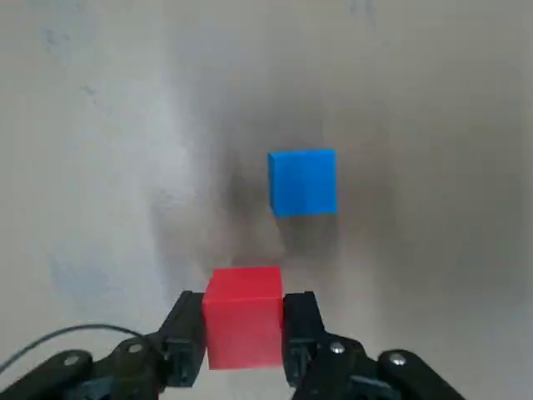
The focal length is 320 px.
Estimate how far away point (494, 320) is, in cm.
23.6
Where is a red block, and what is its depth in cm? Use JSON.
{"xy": [243, 299], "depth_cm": 12.7}
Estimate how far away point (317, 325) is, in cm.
11.4
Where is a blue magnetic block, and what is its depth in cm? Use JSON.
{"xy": [302, 175], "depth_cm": 17.9}
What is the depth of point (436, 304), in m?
0.231
